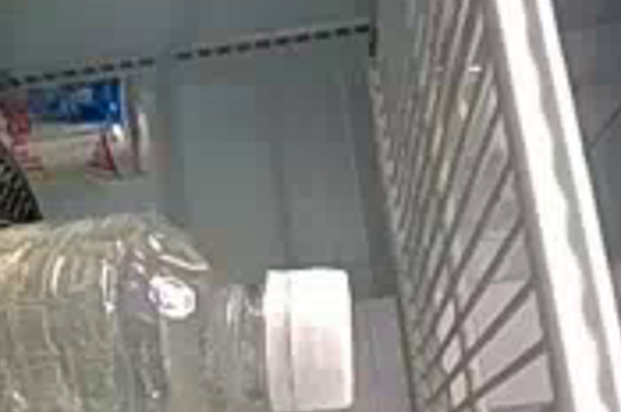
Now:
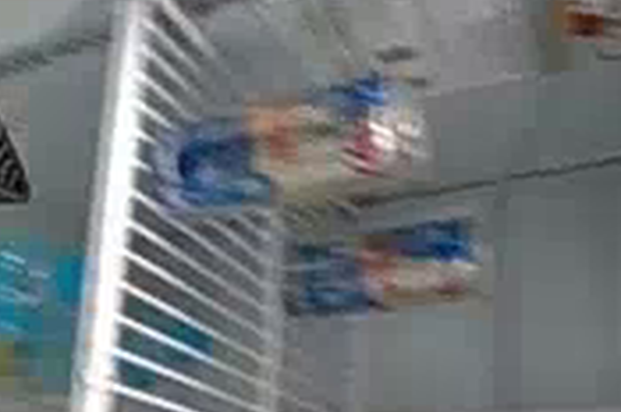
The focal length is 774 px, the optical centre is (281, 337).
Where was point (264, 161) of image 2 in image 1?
out of view
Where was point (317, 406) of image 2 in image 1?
out of view
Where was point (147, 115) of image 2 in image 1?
out of view
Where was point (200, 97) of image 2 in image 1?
out of view
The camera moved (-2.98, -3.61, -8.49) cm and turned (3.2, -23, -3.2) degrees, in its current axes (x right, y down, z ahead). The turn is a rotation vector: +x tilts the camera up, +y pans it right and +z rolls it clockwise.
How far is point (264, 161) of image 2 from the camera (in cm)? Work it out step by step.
Same point in image 1: out of view, so can't triangulate
Estimated depth ≈ 37.1 cm
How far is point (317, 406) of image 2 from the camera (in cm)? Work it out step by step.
Same point in image 1: out of view, so can't triangulate
Estimated depth ≈ 64.7 cm
